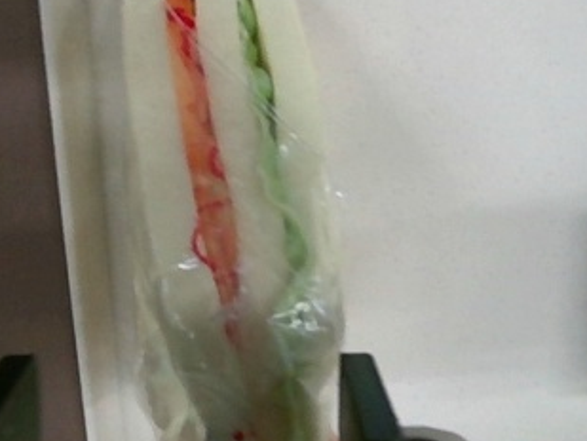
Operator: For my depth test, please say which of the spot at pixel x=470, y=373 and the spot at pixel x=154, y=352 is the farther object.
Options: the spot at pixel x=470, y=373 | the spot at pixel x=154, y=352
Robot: the spot at pixel x=470, y=373
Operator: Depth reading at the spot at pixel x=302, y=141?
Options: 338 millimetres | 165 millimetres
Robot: 165 millimetres
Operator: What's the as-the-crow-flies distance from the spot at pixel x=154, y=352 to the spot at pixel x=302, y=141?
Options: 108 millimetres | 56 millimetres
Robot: 56 millimetres
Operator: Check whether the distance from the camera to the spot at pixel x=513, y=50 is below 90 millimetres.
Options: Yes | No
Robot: No
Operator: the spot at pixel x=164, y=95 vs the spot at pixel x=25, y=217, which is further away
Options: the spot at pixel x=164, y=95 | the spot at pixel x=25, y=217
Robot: the spot at pixel x=25, y=217
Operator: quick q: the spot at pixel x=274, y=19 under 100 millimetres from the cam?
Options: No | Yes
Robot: No
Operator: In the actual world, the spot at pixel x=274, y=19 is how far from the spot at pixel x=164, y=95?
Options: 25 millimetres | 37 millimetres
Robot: 37 millimetres
